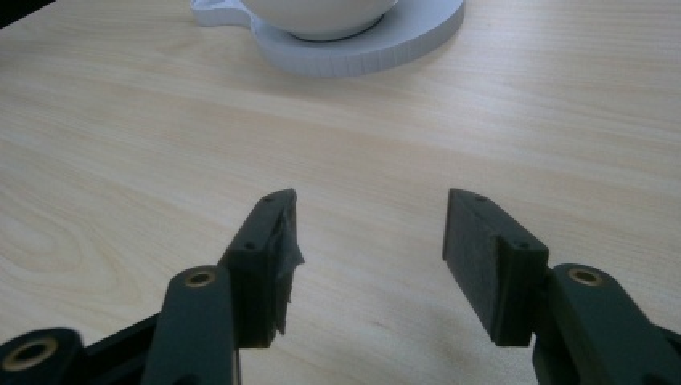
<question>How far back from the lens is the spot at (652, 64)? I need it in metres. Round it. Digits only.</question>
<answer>0.20</answer>
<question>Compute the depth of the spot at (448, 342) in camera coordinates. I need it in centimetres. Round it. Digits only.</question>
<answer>12</answer>
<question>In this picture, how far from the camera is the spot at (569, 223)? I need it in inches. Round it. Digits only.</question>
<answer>6</answer>
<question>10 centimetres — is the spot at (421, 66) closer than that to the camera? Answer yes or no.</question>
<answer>No.</answer>
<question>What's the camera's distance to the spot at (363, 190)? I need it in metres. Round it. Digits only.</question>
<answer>0.17</answer>
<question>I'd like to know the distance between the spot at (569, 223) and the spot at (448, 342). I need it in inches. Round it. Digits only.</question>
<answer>3</answer>
